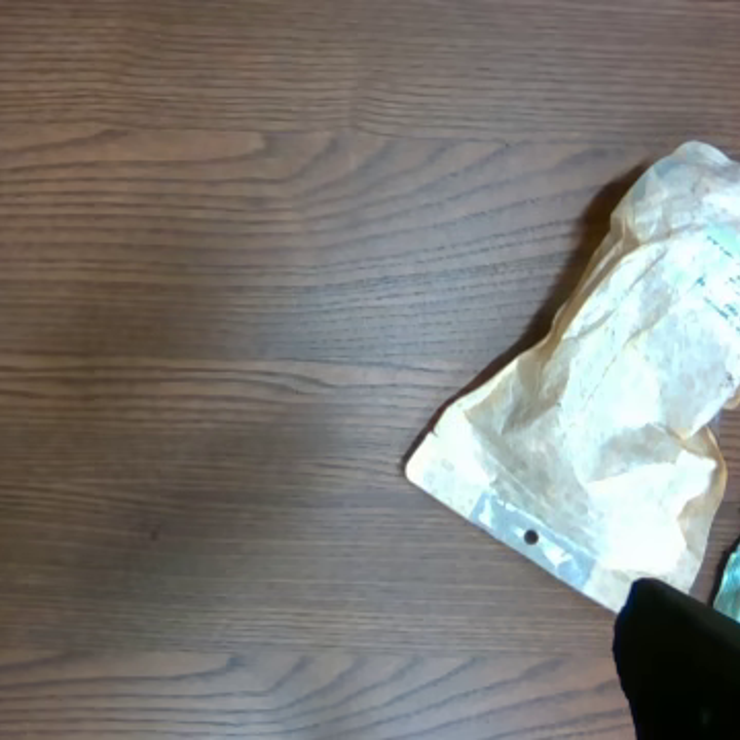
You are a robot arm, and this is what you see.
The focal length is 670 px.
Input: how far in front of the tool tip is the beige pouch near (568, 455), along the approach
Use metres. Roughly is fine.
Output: Around 0.21 metres to go.
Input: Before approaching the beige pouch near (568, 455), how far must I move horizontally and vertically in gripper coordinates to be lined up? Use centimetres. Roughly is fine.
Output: It's 14 centimetres to the right and 11 centimetres down in the gripper's frame.
